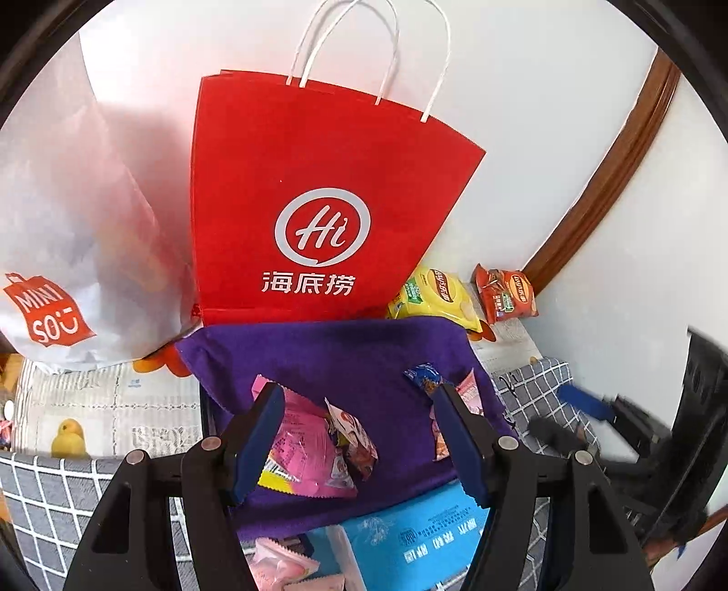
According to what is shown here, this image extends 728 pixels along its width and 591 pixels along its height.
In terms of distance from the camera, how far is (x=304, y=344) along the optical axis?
316 mm

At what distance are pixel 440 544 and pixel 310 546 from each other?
0.11 meters

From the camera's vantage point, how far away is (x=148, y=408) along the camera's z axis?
21.3cm

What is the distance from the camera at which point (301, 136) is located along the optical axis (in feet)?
0.52

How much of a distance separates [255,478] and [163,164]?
0.29 meters

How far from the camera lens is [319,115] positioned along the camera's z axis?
148 millimetres

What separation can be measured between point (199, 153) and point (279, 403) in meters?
0.16

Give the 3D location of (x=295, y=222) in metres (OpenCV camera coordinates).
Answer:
(-0.052, -0.078, 0.217)

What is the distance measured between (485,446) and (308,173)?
0.20 m

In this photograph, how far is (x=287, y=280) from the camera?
0.27 meters

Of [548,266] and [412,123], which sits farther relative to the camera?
[548,266]

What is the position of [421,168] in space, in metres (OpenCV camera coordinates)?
(0.051, -0.121, 0.202)

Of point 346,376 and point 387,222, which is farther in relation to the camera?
point 346,376

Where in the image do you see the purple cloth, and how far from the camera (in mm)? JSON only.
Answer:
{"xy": [345, 355], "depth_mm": 336}

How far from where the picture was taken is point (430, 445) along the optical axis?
28.8 cm

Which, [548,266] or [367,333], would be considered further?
[548,266]

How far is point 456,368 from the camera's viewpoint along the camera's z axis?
14.29 inches

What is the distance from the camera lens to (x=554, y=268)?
557 millimetres
